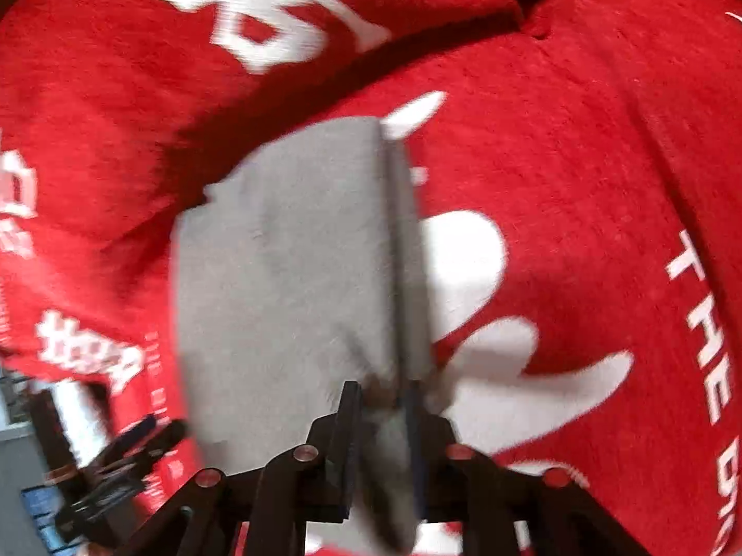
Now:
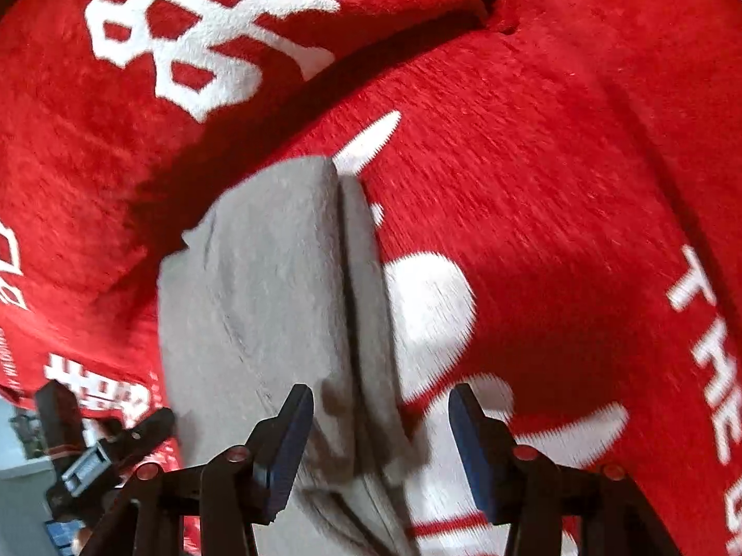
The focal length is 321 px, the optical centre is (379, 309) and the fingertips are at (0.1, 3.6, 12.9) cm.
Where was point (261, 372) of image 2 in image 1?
[304, 324]
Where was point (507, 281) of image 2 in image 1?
[532, 241]
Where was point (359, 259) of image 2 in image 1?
[403, 213]
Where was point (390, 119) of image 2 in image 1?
[432, 97]
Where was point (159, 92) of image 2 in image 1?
[221, 42]
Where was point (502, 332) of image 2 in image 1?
[525, 282]
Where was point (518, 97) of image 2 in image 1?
[546, 93]
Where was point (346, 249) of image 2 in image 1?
[391, 205]
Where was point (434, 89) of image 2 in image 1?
[473, 77]
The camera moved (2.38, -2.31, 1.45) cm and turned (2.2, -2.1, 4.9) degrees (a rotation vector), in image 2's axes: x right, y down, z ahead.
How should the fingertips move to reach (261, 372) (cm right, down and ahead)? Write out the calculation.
Match in image 1: (304, 324)
Lens distortion: too large to triangulate
Depth: about 16.0 cm
Right of the camera: about -6.3 cm
Down from the camera: about 3.3 cm
From the fingertips = (right, down, depth) - fingertips = (-6.3, 3.3, 16.0) - (0.1, 3.6, 12.9) = (-6.4, -0.3, 3.1) cm
Between the fingers? no
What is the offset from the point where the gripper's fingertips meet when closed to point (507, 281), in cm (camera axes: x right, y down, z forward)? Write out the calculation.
Match in image 1: (532, 241)
Lens distortion: too large to triangulate
Depth: about 12.5 cm
Right of the camera: about 5.3 cm
Down from the camera: about -1.1 cm
From the fingertips = (right, down, depth) - fingertips = (5.3, -1.1, 12.5) - (0.1, 3.6, 12.9) = (5.2, -4.7, -0.4) cm
Between the fingers? no
